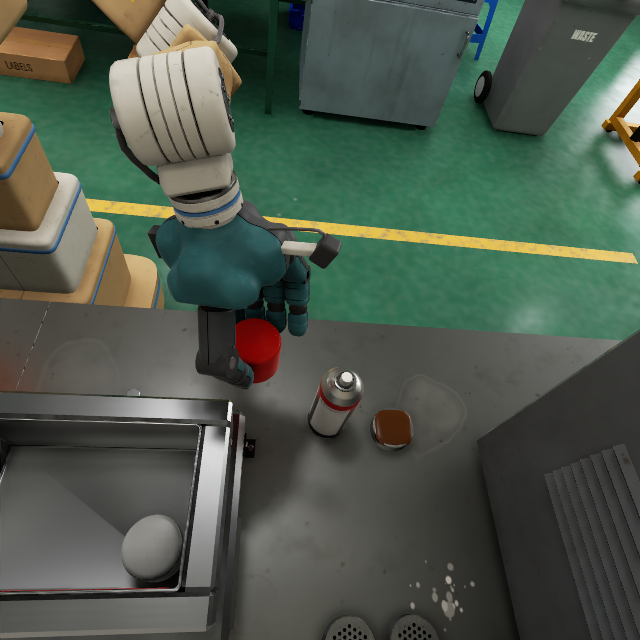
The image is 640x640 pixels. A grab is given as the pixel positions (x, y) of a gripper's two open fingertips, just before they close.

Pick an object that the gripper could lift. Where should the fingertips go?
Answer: [[371, 412], [410, 449]]

